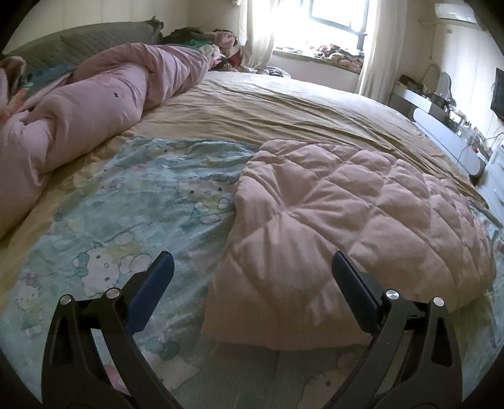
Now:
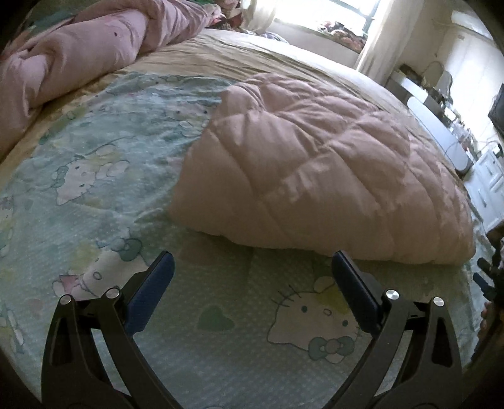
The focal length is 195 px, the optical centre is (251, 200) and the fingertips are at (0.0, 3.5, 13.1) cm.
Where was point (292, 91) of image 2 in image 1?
[308, 168]
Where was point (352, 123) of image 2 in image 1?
[372, 209]
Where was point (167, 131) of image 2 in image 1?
[184, 217]
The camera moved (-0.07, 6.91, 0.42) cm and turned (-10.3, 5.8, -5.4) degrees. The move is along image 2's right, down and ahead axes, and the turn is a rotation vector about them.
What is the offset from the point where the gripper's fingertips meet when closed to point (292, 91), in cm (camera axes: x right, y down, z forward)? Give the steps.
Same point in image 1: (308, 168)
Lens distortion: too large to triangulate
Depth by eye ≈ 21.9 cm
Right of the camera ≈ 5.3 cm
Down from the camera ≈ -14.2 cm
Offset = (right, down, depth) - fingertips = (5.3, -14.2, 21.9) - (0.0, 3.5, 13.1) = (5.3, -17.7, 8.8) cm
Between the fingers? no
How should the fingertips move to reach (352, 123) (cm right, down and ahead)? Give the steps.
Same point in image 1: (372, 209)
Lens distortion: too large to triangulate
Depth by eye ≈ 17.8 cm
Right of the camera ≈ 10.8 cm
Down from the camera ≈ -8.3 cm
Offset = (right, down, depth) - fingertips = (10.8, -8.3, 17.8) - (0.0, 3.5, 13.1) = (10.8, -11.8, 4.7) cm
Between the fingers? no
